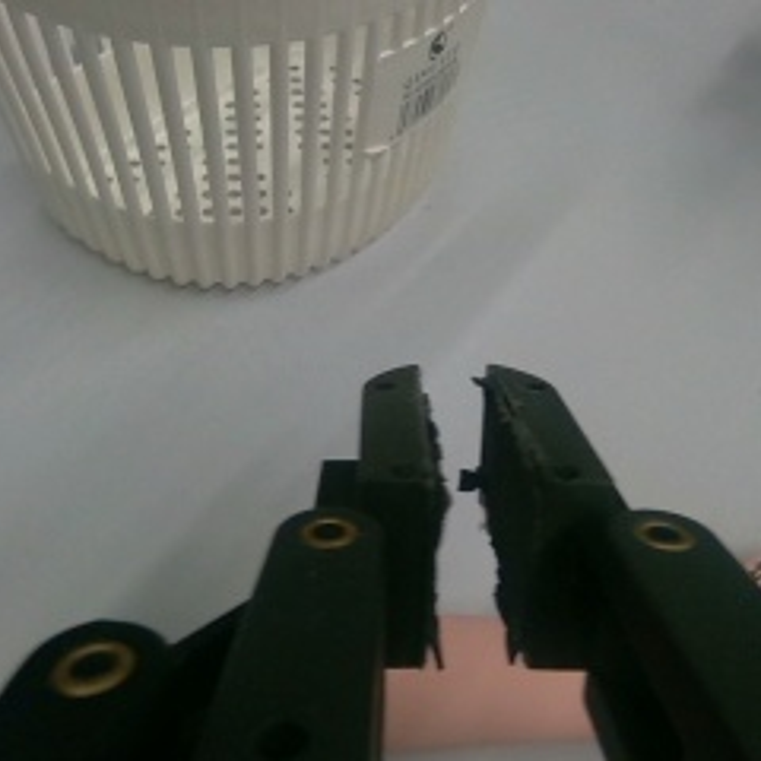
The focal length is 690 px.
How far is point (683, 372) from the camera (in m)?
0.221
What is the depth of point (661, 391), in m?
0.215
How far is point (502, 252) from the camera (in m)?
0.241
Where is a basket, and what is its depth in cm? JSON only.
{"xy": [226, 125], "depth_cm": 16.2}
